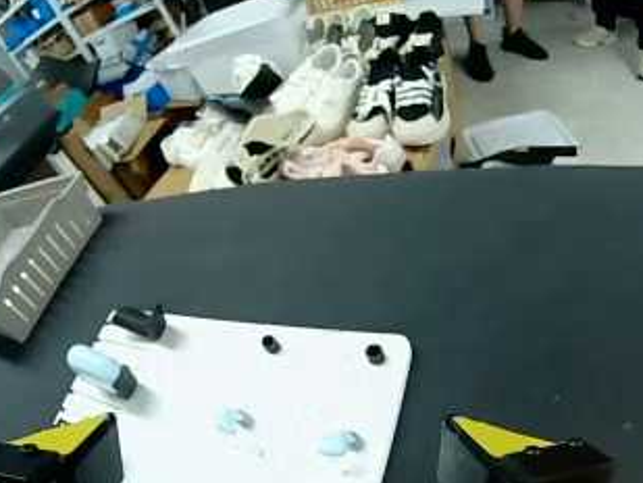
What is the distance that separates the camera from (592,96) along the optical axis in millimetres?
1570

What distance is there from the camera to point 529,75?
1805 mm

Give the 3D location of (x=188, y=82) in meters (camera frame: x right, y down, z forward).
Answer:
(-0.621, -0.768, 1.930)

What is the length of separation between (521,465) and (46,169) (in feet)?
5.716

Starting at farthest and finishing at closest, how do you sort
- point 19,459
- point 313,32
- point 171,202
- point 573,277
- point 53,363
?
point 313,32 → point 171,202 → point 53,363 → point 573,277 → point 19,459

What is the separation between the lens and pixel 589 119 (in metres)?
1.474

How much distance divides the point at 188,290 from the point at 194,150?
2.405 feet

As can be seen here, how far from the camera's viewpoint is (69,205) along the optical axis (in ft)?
1.681

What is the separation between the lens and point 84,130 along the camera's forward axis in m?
2.219

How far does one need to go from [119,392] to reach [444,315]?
257 mm

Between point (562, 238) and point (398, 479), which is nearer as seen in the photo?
point (398, 479)

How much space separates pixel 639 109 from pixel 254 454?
1939 millimetres

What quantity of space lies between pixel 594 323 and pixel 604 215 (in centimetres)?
10.3

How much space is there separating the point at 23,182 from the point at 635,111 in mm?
2377

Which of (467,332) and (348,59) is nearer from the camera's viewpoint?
(467,332)

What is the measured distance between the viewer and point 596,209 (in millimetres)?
314

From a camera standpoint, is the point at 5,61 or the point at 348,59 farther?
the point at 5,61

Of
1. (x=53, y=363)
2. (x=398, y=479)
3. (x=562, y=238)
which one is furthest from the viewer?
(x=53, y=363)

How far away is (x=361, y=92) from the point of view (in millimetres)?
926

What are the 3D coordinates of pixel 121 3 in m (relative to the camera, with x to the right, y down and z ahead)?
(-1.689, -2.122, 3.148)

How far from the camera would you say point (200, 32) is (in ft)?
4.348

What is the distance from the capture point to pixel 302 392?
11.24 inches

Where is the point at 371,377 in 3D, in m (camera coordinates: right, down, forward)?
(0.034, 0.089, 0.278)
